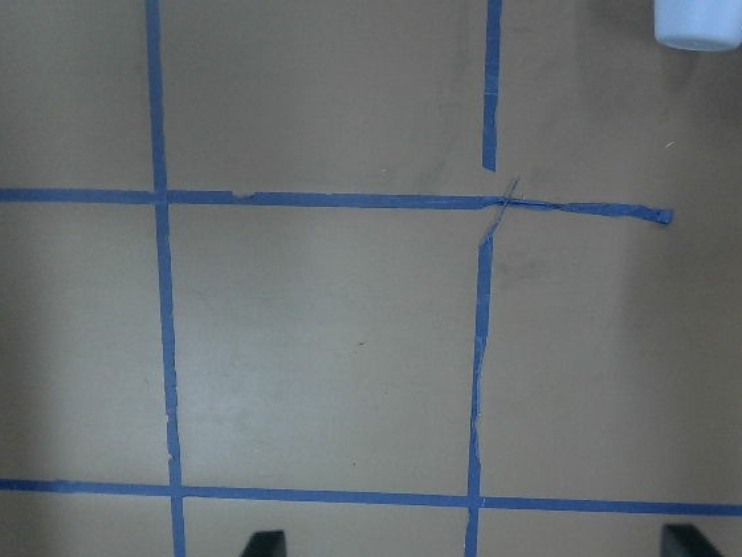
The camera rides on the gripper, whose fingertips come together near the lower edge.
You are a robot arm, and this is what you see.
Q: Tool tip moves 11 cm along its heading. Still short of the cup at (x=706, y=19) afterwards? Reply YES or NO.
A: YES
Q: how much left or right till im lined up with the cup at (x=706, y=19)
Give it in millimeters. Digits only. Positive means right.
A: 162
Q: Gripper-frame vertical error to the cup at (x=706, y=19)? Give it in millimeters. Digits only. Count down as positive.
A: -217
